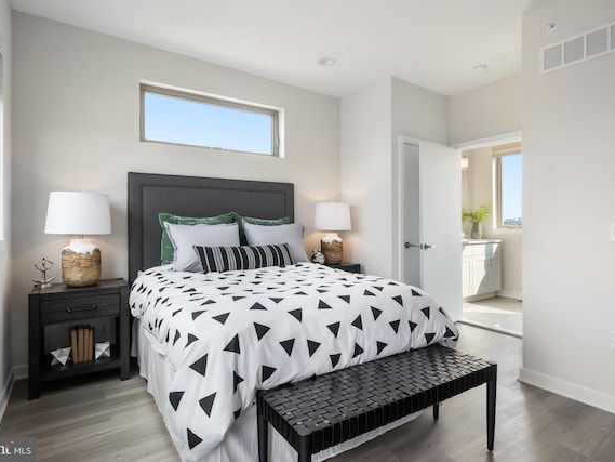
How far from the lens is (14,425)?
6.78 ft

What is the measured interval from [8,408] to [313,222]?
3.00m

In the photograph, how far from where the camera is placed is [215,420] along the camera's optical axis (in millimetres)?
1424

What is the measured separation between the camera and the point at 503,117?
12.3 feet

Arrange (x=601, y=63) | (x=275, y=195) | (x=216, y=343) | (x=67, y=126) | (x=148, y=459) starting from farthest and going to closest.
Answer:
(x=275, y=195) → (x=67, y=126) → (x=601, y=63) → (x=148, y=459) → (x=216, y=343)

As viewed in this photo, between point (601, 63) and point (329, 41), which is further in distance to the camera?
point (329, 41)

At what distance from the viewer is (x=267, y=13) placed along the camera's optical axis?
2.69 metres

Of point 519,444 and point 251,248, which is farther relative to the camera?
point 251,248

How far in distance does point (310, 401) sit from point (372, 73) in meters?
3.31

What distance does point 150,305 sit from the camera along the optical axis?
7.24 feet

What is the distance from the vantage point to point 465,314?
4.59 meters

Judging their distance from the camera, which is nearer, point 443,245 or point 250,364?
point 250,364

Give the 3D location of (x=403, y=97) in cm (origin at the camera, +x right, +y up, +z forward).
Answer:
(104, 144, 390)

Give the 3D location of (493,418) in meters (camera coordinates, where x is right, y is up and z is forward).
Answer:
(0.93, -0.93, 1.80)

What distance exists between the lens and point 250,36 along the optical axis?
301 cm

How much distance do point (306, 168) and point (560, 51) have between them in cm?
246

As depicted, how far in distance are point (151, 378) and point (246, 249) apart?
113cm

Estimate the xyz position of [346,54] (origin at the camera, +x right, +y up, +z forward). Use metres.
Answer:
(0.36, 1.63, 3.34)

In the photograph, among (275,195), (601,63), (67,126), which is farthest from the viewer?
(275,195)

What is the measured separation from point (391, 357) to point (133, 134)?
2.76 metres

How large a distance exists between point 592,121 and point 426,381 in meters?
2.05

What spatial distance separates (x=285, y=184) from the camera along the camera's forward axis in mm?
3931

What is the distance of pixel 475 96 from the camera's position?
4.07 m
